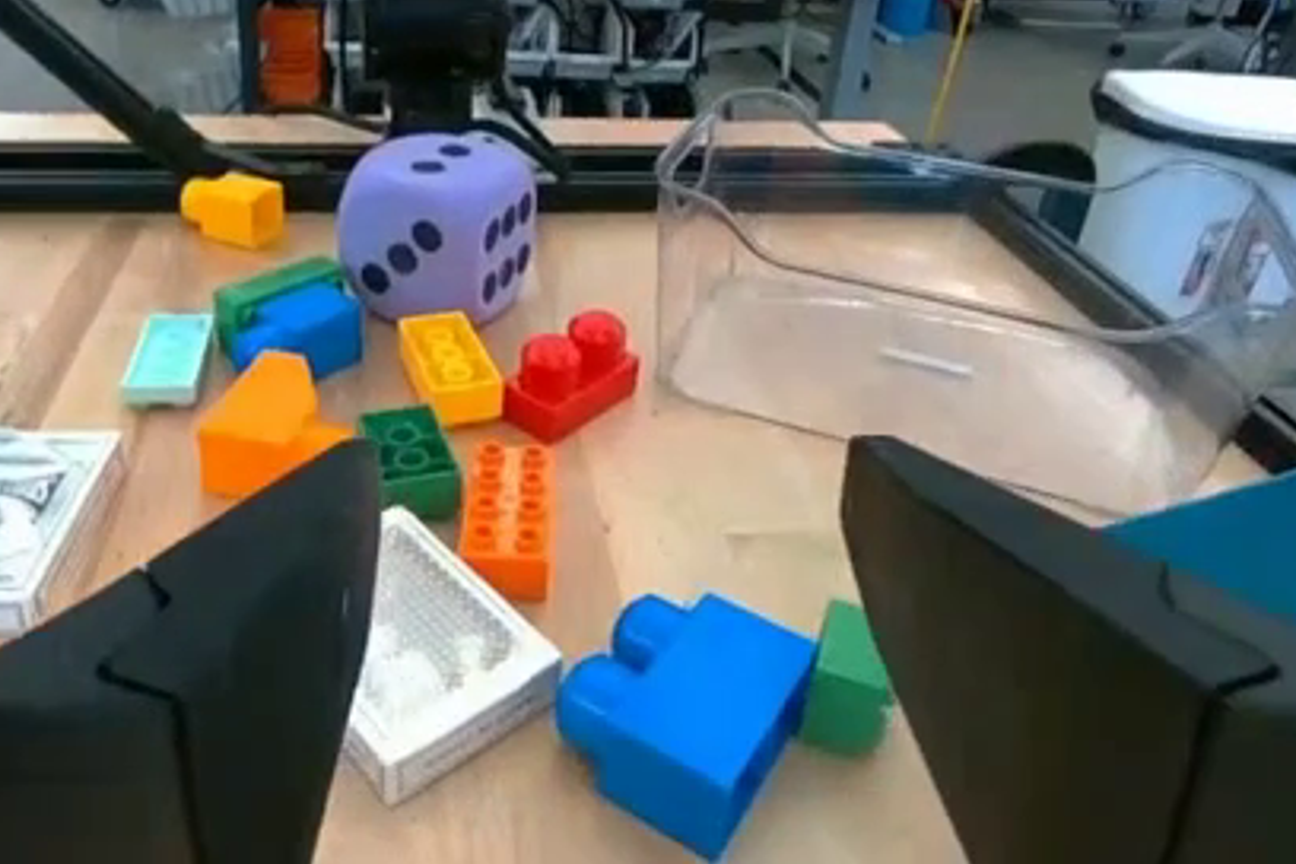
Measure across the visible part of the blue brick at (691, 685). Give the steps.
Physical span ≈ 6.7 cm
Edges: (621, 804), (737, 608)
Apparent span = √((737 − 621)² + (804 − 608)²) = 228 px
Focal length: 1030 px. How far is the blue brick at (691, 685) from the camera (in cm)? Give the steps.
Depth = focal length × physical span ÷ apparent span = 1030 × 6.7 ÷ 228 = 30.3 cm
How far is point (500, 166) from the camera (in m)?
0.516
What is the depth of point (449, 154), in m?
0.536
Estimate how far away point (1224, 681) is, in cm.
5.7
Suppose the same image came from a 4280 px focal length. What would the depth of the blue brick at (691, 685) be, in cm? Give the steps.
Depth = focal length × physical span ÷ apparent span = 4280 × 6.7 ÷ 228 = 125.8 cm
